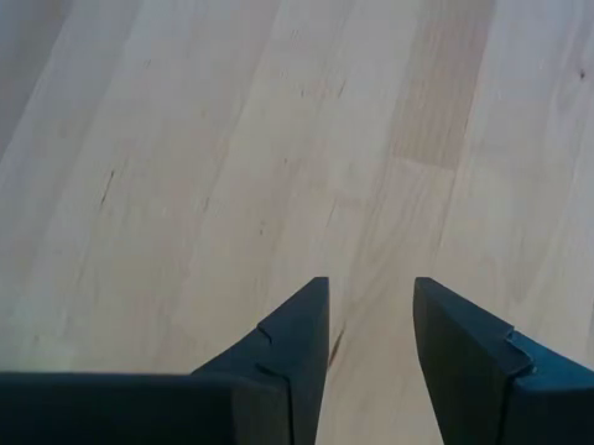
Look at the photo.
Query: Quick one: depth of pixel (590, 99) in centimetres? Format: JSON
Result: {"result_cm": 23.8}
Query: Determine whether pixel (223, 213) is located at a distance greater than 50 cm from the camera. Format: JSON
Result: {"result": false}
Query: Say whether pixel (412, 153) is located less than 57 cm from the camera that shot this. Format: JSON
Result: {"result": true}
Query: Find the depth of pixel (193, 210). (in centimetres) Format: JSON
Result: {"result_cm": 25.2}
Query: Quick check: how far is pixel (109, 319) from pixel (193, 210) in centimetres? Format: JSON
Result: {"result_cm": 8.0}
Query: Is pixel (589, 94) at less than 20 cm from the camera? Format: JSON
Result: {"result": false}
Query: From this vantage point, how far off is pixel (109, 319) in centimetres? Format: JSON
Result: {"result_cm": 24.5}
